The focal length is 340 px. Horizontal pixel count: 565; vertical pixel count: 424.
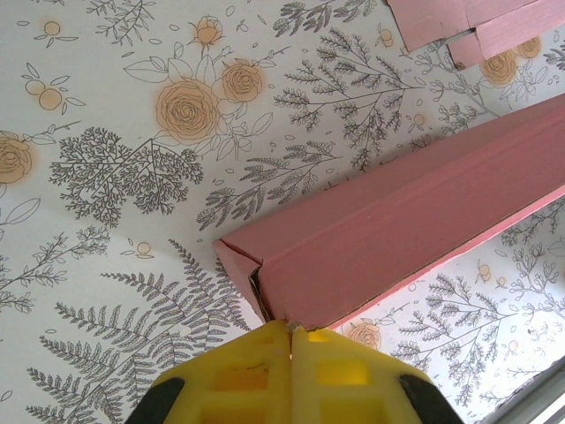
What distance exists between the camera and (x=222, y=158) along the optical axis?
226 millimetres

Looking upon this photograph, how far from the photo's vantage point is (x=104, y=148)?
20.7 centimetres

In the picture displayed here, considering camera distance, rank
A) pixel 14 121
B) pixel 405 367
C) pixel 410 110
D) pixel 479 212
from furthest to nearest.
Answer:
pixel 410 110
pixel 14 121
pixel 479 212
pixel 405 367

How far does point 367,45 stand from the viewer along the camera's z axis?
0.258m

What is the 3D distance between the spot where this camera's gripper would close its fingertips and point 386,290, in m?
0.029

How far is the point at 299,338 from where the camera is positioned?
0.079 metres

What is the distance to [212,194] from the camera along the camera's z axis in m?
0.223

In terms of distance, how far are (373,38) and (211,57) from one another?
124 mm

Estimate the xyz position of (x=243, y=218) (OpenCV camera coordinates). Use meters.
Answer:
(-0.028, 0.004, 0.228)

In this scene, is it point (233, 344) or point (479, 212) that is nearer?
point (233, 344)

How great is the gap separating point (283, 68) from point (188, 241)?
0.135 metres

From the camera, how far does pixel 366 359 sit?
0.228 feet

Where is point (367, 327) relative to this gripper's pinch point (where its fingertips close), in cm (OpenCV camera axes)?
(5.8, 4.9, 15.5)

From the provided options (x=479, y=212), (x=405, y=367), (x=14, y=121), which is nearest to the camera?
(x=405, y=367)

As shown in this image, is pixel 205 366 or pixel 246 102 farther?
pixel 246 102

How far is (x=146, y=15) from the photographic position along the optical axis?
0.216 meters

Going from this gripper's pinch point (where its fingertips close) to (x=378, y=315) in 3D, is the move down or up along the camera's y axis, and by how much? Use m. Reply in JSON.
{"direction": "down", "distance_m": 0.041}

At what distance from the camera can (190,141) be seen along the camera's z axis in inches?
8.68

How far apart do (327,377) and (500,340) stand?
27.6cm

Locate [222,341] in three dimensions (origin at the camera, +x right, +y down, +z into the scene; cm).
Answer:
(-4.0, 8.3, 22.1)

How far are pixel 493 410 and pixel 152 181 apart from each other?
12.42 inches

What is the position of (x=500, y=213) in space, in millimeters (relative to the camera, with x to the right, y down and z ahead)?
(67, 0, 106)

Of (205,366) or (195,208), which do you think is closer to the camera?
(205,366)

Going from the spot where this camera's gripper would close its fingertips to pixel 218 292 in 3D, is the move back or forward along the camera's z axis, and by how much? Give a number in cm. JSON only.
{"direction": "forward", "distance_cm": 12.8}

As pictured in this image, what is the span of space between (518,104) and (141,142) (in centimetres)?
30.7

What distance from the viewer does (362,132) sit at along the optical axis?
0.254 metres

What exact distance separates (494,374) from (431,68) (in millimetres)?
252
